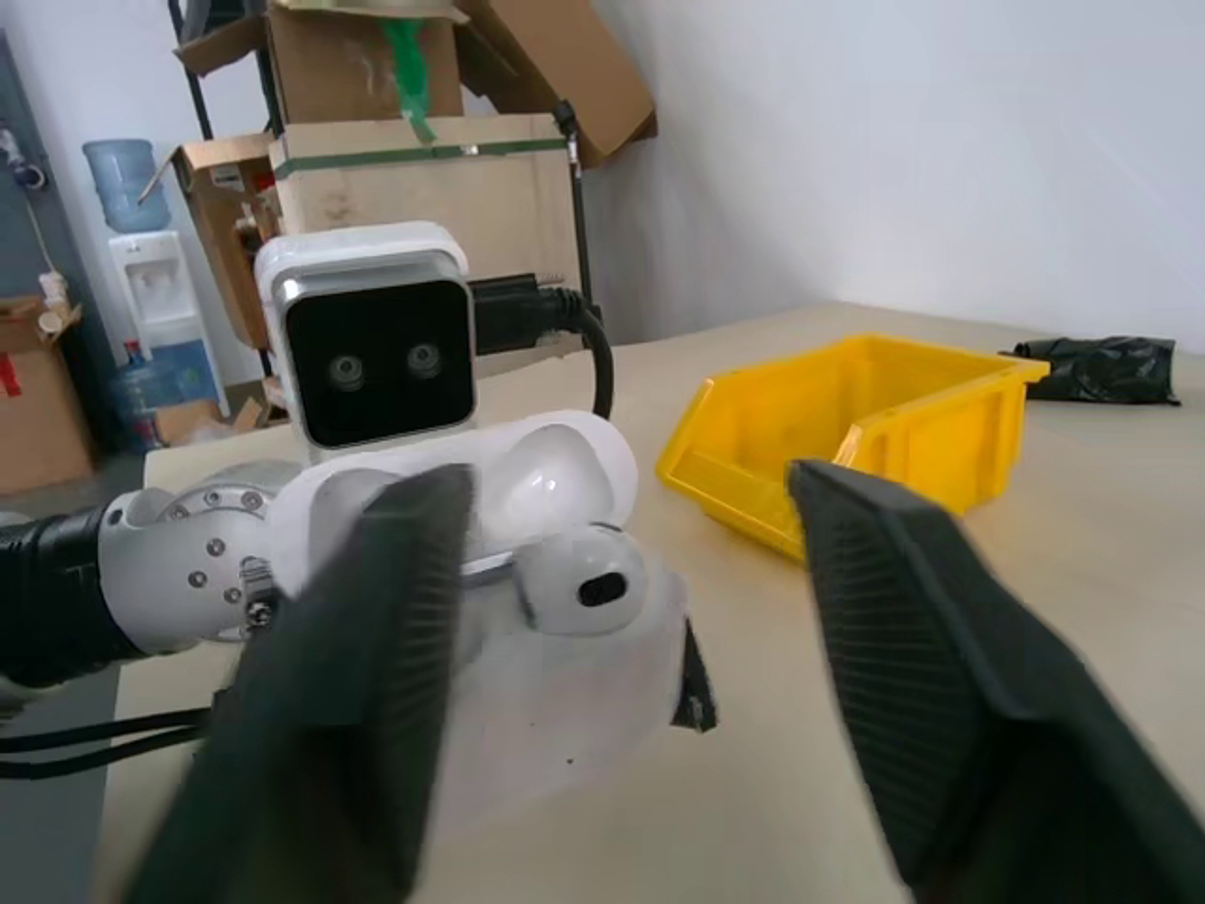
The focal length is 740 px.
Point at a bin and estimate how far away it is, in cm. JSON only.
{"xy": [917, 415], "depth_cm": 34.9}
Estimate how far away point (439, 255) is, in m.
0.18
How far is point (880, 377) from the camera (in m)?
0.51
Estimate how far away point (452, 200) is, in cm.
101.0
